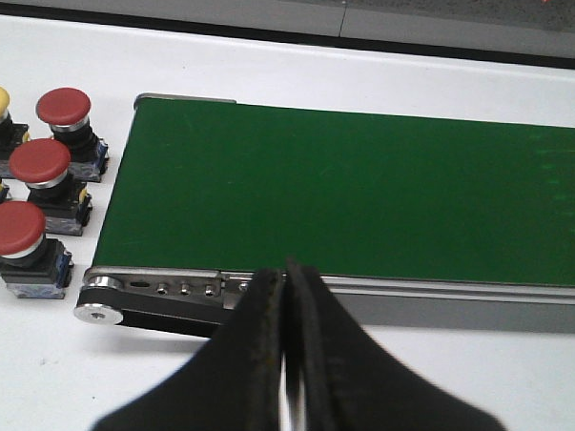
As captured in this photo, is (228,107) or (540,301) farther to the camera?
(228,107)

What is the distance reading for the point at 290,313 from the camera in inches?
4.33

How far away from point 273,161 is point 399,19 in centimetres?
28.4

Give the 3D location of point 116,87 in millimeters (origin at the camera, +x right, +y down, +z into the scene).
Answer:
(-172, -129, 466)

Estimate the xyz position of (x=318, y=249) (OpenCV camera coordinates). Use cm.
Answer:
(2.0, 2.2, 30.3)

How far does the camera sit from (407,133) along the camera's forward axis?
372mm

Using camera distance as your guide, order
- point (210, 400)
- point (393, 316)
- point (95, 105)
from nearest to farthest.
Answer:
point (210, 400), point (393, 316), point (95, 105)

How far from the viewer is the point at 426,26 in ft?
1.719

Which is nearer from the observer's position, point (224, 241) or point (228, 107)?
point (224, 241)

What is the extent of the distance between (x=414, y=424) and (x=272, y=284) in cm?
5.4

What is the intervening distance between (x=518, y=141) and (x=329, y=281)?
207 millimetres

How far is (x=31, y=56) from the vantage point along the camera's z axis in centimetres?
47.8

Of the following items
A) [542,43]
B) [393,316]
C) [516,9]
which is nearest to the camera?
[393,316]

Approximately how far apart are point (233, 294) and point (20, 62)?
35.9 centimetres

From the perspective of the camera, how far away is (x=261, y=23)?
1.728ft

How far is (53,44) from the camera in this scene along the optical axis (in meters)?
0.493

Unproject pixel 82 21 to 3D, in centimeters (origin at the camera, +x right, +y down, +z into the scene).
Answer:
(-23.2, -22.0, 52.1)

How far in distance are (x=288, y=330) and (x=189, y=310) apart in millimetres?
188

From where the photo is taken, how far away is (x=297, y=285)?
0.349 ft

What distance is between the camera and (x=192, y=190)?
32.0 centimetres

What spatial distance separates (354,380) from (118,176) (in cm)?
28.8

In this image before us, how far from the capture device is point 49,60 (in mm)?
477

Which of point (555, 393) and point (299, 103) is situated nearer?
point (555, 393)
